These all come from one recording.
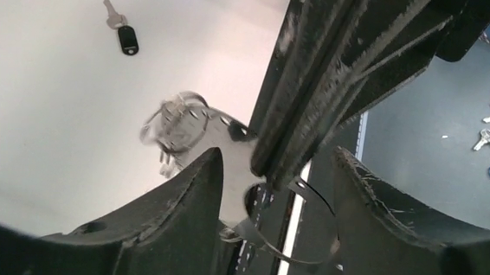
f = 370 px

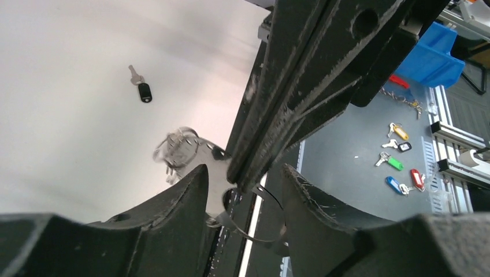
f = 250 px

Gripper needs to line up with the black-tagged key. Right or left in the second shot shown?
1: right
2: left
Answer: 2: left
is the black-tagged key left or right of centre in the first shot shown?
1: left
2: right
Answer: 1: left
